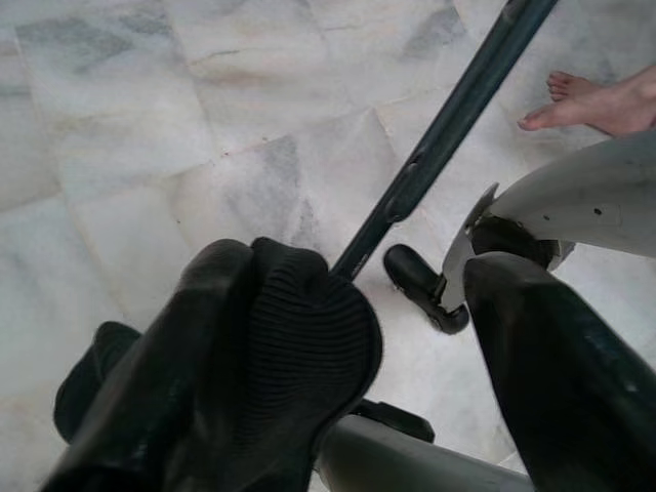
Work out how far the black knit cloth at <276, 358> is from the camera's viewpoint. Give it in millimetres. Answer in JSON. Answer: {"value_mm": 76}
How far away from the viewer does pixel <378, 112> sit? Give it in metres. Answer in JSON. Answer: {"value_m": 0.809}
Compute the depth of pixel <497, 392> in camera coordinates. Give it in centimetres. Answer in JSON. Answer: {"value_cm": 8.1}
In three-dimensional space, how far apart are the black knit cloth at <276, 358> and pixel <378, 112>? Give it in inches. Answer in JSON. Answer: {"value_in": 31.2}
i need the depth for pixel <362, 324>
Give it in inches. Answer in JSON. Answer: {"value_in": 3.0}
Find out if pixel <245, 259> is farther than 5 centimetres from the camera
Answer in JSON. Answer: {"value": true}
